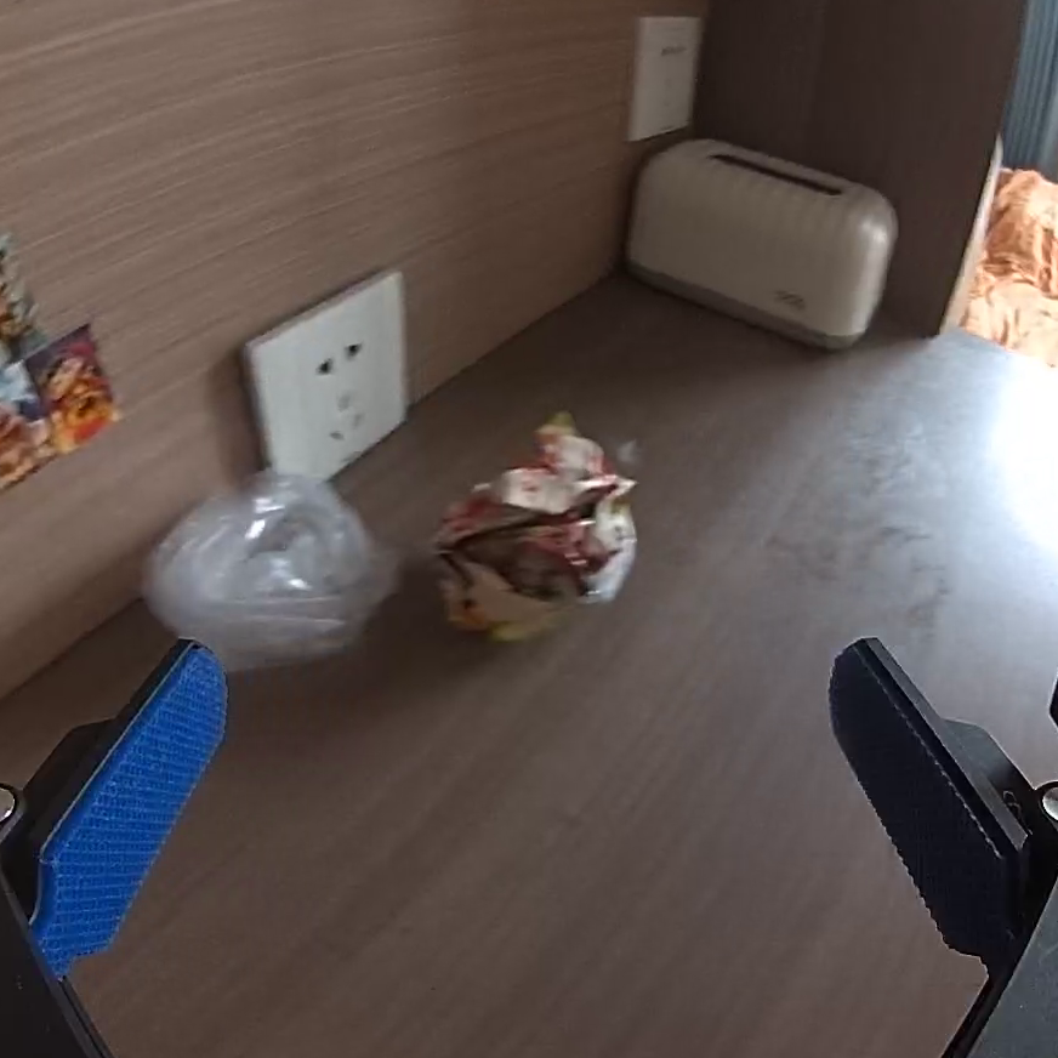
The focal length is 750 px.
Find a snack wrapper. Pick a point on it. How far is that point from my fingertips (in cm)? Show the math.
Where the fingertips would meet: pixel (518, 643), depth: about 13.1 cm
Snack wrapper: pixel (541, 542), depth: about 25.2 cm
Ahead = object depth - fingertip depth = 25.2 - 13.1 = 12.1 cm
Right of the fingertips: about 0.8 cm
Down from the fingertips: about -0.3 cm
Distance = sqrt(ahead^2 + right^2 + down^2) = sqrt(12.1^2 + 0.8^2 + (-0.3)^2) = 12.1 cm
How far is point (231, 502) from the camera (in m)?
0.26
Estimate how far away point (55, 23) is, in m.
0.16
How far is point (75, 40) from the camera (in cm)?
16.5
